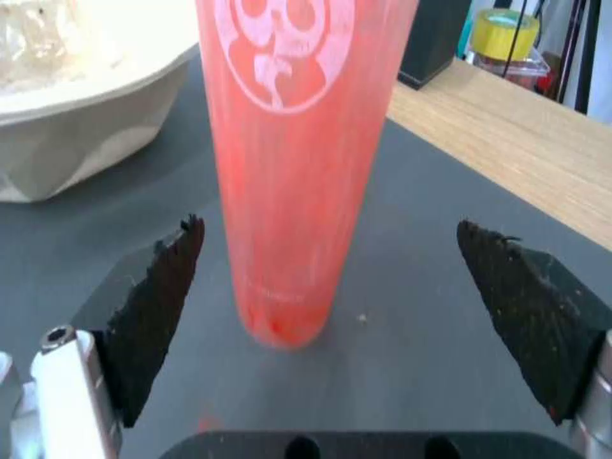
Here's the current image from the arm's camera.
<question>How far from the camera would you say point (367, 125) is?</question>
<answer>10.2 cm</answer>
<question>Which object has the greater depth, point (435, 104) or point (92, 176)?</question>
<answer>Point (435, 104)</answer>
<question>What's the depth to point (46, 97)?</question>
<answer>15.1 cm</answer>
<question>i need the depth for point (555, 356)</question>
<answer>8.1 cm</answer>
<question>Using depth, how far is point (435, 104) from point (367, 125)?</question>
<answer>33.2 cm</answer>
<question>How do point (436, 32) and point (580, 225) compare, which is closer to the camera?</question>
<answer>Point (580, 225)</answer>
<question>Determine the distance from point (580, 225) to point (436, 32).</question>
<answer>21.3 cm</answer>
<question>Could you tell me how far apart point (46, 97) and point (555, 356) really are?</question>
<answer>21.8 cm</answer>
